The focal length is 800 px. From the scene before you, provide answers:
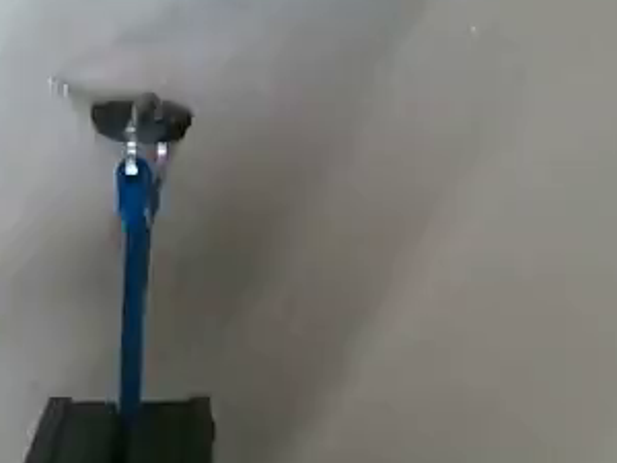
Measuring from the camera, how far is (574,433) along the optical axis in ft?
1.062

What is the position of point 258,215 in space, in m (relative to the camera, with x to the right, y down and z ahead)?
(-0.018, -0.006, 0.276)

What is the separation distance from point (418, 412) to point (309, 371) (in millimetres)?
45

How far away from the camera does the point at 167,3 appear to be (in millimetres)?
252

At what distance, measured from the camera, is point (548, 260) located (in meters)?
0.303

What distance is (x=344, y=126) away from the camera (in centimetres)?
27.5

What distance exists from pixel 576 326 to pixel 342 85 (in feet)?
0.414

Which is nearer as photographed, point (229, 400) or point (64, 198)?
point (64, 198)

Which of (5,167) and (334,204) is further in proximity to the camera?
(334,204)

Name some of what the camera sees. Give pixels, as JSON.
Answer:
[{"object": "key", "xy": [138, 122]}, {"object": "blue strap", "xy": [138, 295]}]

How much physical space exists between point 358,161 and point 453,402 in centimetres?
9.9

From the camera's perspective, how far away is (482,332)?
0.305m

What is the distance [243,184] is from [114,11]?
7.2 centimetres

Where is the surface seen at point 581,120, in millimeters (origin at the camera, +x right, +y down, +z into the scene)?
(93, -39, 291)

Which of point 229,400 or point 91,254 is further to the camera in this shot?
point 229,400

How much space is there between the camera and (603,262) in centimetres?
30.7

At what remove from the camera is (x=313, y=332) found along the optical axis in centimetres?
29.2

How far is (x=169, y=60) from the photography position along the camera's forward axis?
25.7 cm
